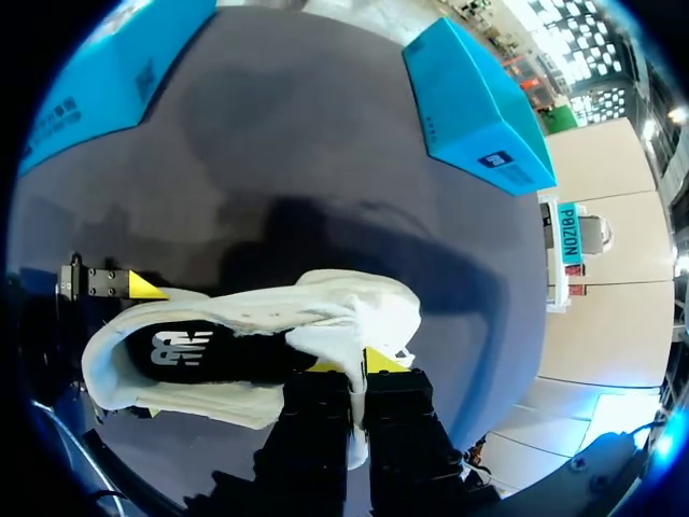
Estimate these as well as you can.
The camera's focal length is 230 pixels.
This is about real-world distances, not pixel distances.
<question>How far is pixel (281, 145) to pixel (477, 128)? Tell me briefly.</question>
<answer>My estimate is 0.248 m.</answer>
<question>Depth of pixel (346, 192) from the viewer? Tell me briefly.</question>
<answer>The camera is 0.247 m from pixel (346, 192).</answer>
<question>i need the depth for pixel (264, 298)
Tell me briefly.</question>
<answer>Around 0.123 m.</answer>
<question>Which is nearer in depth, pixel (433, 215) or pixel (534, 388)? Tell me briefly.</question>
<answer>It's pixel (433, 215).</answer>
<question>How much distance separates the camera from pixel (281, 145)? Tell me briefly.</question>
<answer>It's about 0.210 m away.</answer>
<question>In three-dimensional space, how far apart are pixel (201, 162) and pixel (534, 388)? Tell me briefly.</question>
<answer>~2.387 m</answer>
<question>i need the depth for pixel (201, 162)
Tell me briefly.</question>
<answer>0.168 m, roughly.</answer>
